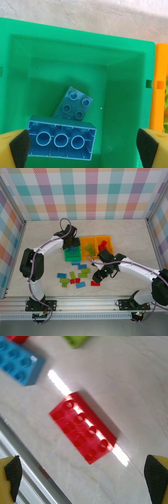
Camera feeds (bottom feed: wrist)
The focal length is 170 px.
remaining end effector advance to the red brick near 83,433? 6.1 centimeters
